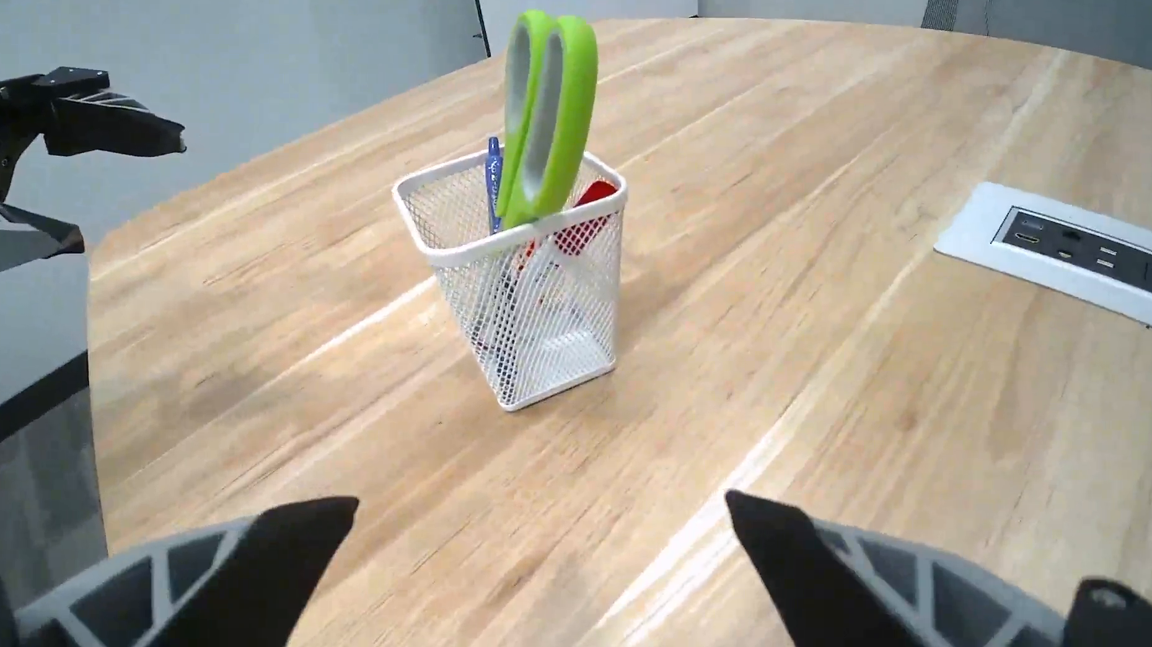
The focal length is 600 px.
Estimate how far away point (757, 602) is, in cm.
22.1
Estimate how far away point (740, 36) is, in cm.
83.5
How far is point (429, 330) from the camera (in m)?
0.396
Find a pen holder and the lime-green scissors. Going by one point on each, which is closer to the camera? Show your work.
Pen holder: at (532, 290), depth ~ 26.7 cm
Lime-green scissors: at (549, 103), depth ~ 20.9 cm
Depths: 20.9 < 26.7
Closer: lime-green scissors
